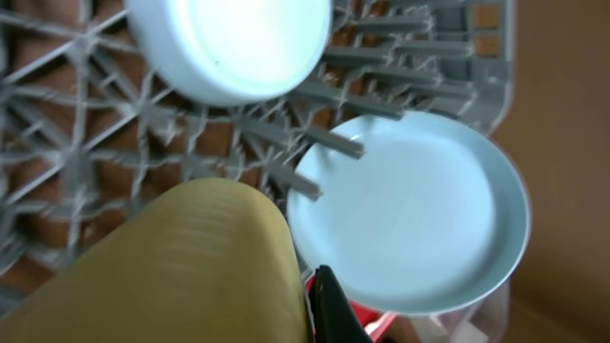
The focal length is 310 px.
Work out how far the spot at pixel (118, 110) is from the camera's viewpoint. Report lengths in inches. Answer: 8.1 inches.
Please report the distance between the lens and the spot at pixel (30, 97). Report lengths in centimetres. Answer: 18.3 centimetres.
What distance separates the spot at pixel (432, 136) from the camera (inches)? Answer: 11.4 inches.
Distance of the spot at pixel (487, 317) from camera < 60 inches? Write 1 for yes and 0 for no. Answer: 1
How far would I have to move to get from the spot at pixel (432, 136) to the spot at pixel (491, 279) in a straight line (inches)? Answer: 5.2 inches.
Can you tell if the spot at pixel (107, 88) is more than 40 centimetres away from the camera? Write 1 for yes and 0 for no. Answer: 0
